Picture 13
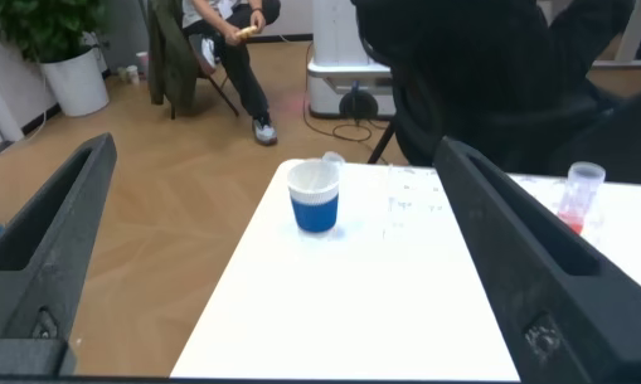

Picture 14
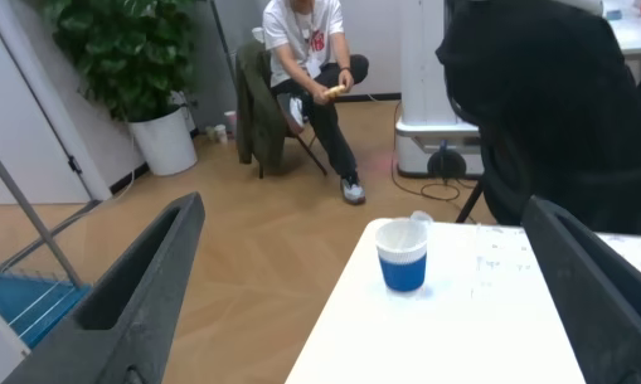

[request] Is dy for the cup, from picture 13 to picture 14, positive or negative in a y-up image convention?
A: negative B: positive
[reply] A
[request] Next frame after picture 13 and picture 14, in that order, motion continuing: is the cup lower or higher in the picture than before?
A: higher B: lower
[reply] B
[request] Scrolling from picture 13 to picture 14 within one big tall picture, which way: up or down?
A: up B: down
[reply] A
